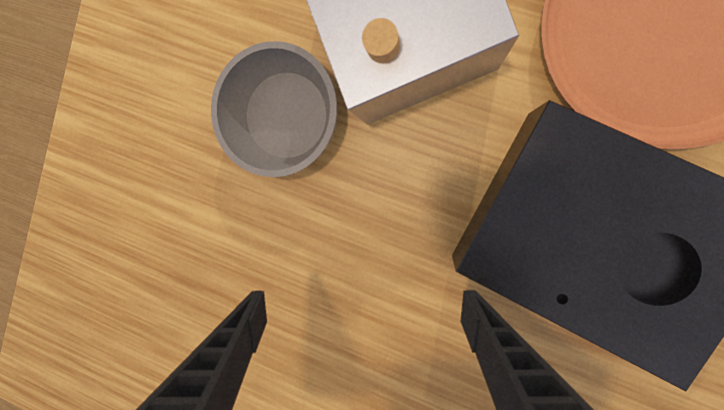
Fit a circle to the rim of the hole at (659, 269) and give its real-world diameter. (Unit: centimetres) 3.3
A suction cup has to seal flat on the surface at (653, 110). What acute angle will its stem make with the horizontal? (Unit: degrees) 90
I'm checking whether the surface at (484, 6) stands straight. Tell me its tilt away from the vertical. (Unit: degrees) 90
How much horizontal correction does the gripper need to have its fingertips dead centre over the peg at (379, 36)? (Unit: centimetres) 11.8
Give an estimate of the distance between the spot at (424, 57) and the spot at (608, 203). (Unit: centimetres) 10.6
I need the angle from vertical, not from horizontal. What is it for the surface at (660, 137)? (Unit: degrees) 62
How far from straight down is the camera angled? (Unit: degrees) 11
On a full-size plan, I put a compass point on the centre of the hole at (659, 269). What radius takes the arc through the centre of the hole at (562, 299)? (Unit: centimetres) 4.3
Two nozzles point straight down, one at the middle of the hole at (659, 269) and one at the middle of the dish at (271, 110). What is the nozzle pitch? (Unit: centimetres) 20.6
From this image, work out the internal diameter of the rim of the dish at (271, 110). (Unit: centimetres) 6.8
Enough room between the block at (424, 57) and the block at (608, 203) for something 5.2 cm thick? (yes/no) No.
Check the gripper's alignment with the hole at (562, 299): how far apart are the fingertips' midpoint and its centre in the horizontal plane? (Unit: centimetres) 9.1
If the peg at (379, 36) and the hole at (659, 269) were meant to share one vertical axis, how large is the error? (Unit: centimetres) 15.9
